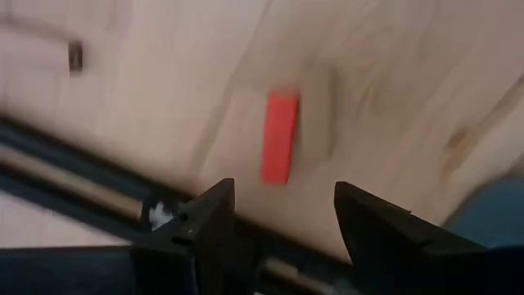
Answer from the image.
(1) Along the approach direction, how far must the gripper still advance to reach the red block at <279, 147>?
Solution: about 10.0 centimeters
